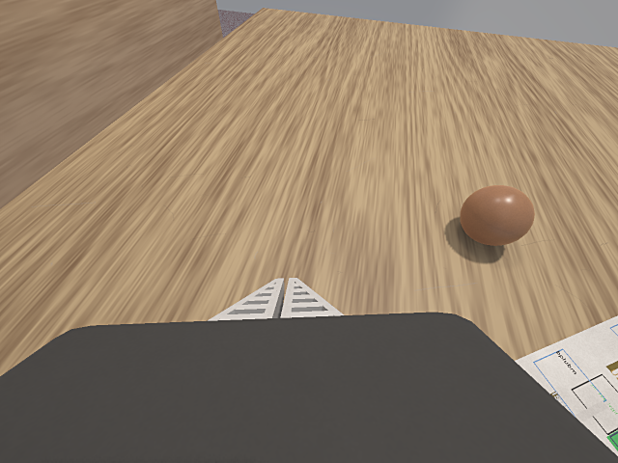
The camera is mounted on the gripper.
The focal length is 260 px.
The ball seen at (496, 215) appears at a camera distance of 164 mm.
Measured in 3D, the distance from pixel (221, 198) to the ball seen at (496, 215) is 199 mm.
Out of pixel (221, 198) and pixel (482, 84), closest to the camera is pixel (221, 198).
